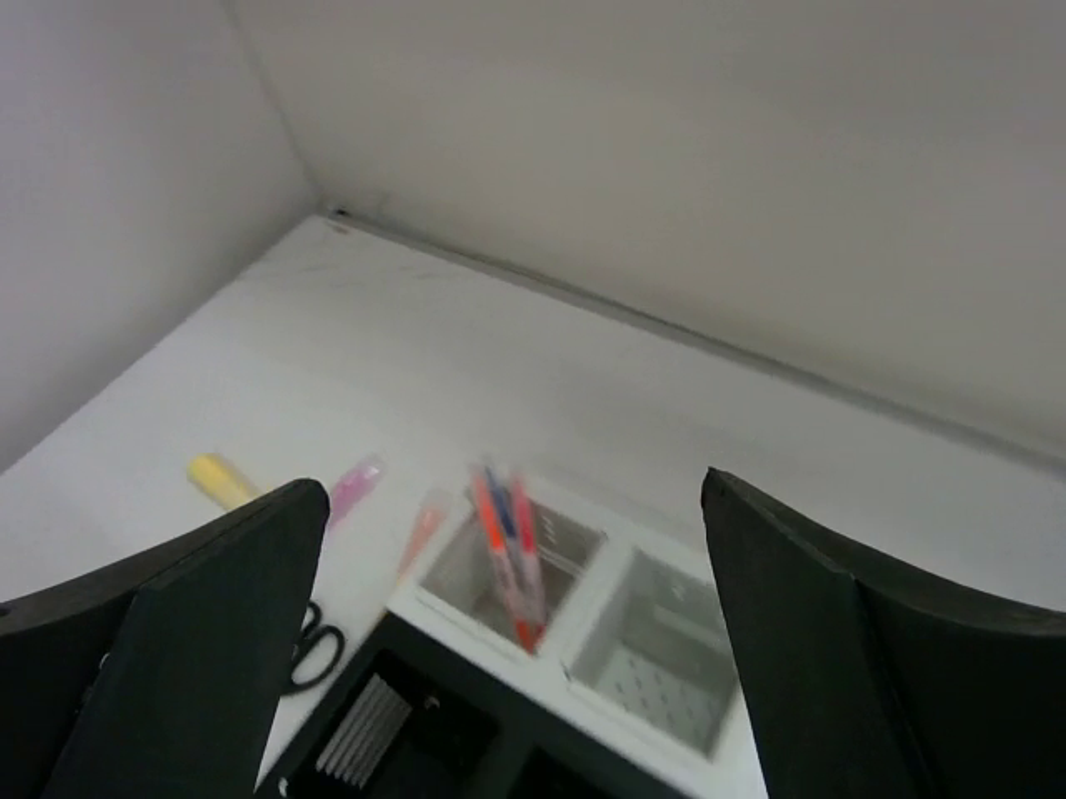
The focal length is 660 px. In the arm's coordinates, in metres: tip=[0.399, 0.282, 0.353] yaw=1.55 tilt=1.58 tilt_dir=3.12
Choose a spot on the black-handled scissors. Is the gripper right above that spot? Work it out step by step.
Black-handled scissors: at (323, 631)
Where the gripper would land: (576, 723)
Gap right in the picture ≈ -0.184 m
Gap up in the picture ≈ 0.095 m
Picture right, in the arm's axes = (cos(yaw), sin(yaw)) = (cos(1.55), sin(1.55)) = (0.021, 1.000)
Picture up, in the arm's axes = (-sin(yaw), cos(yaw)) = (-1.000, 0.021)
Move = gap right × picture right + gap up × picture up = -0.184 × (0.021, 1.000) + 0.095 × (-1.000, 0.021) = (-0.099, -0.182) m
New position = tip + move = (0.399, 0.282) + (-0.099, -0.182) = (0.300, 0.100) m
Length of the move = √((-0.099)² + (-0.182)²) = 0.207 m
Lined up (within 0.02 m)? 0.207 ≥ 0.02, so no
